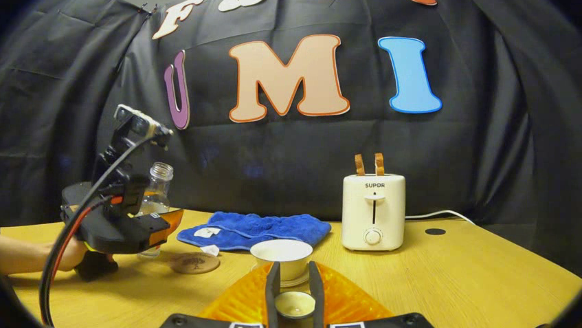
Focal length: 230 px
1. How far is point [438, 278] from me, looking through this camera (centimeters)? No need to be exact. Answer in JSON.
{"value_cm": 24}
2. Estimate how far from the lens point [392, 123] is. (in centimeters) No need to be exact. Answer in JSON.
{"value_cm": 58}
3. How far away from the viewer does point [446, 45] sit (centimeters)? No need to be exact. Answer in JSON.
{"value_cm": 51}
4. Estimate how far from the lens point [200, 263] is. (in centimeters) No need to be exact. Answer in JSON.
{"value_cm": 34}
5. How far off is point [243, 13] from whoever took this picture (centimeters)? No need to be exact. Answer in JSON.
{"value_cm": 69}
